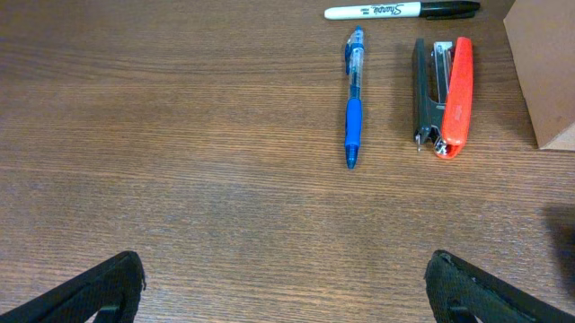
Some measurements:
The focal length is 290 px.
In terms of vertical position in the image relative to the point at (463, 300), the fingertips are further up.
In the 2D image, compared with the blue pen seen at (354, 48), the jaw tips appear lower.
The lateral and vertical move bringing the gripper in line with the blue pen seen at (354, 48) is 5.7 cm right and 5.0 cm up.
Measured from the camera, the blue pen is 25.1 cm away.
